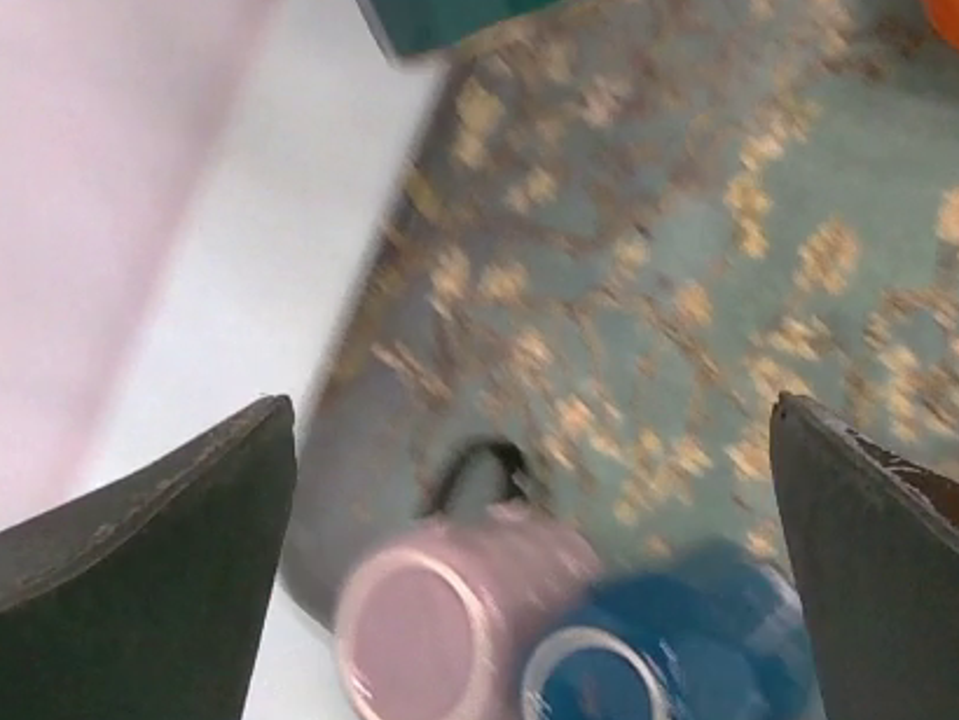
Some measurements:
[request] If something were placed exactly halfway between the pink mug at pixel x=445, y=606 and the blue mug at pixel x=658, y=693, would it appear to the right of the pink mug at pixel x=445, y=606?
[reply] Yes.
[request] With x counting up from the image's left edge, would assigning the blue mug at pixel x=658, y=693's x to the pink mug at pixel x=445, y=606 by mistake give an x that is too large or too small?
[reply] Too large.
